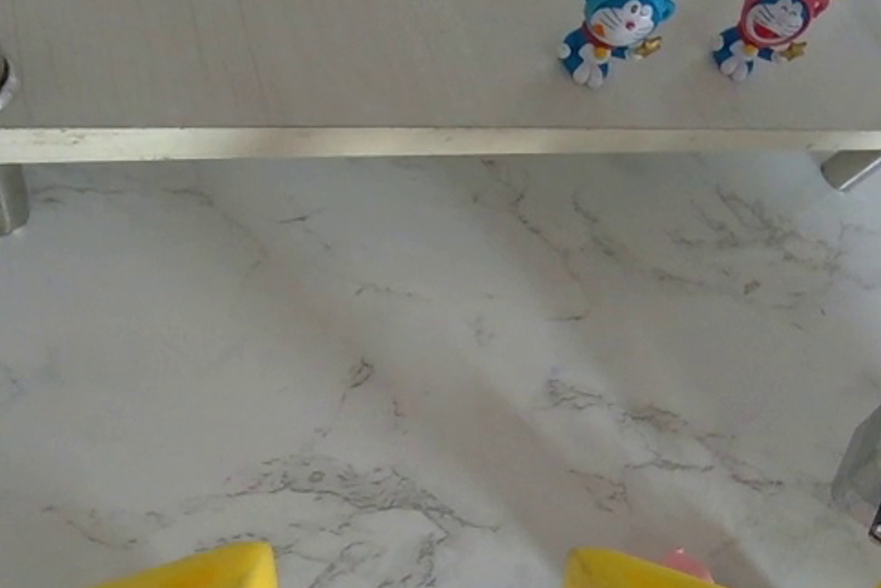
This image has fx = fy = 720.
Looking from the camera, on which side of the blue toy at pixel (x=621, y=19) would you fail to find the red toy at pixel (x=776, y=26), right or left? Left.
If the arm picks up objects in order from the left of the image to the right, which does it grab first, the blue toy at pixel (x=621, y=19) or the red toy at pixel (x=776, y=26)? The blue toy.
